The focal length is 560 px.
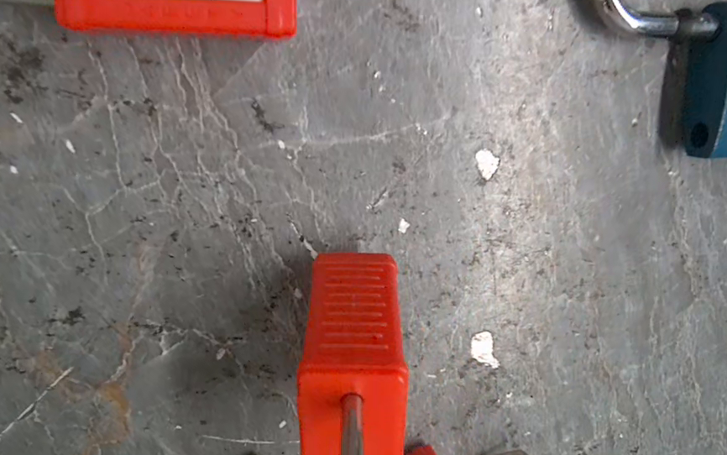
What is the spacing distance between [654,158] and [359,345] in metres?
0.111

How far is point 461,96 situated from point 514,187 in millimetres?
28

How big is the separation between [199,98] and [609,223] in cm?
11.9

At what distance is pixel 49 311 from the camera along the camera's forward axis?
135 mm

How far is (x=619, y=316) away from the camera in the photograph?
17.7 centimetres

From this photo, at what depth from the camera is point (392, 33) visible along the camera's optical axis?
14.1 centimetres

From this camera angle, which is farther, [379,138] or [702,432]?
[702,432]

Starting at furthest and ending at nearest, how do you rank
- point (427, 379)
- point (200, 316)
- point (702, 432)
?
1. point (702, 432)
2. point (427, 379)
3. point (200, 316)

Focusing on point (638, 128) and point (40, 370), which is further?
point (638, 128)

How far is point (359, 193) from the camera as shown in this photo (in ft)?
0.485

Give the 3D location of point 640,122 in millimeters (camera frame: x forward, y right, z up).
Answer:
(163, 78, 27)

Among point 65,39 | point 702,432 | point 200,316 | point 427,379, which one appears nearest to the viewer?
point 65,39

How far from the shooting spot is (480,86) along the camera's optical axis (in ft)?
0.491

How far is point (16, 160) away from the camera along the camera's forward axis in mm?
127

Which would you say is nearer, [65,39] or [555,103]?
[65,39]

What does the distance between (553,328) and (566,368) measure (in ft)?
0.048

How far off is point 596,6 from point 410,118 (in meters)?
0.056

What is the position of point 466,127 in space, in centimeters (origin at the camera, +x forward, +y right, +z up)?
(15.1, 2.7, 2.4)

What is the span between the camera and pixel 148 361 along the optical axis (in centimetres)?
14.4

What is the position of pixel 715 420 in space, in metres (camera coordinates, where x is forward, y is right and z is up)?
(0.197, 0.124, -0.064)

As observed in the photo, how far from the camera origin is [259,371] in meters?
0.152

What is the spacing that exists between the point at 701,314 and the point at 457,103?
0.108 meters

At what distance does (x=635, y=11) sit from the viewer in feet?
0.486
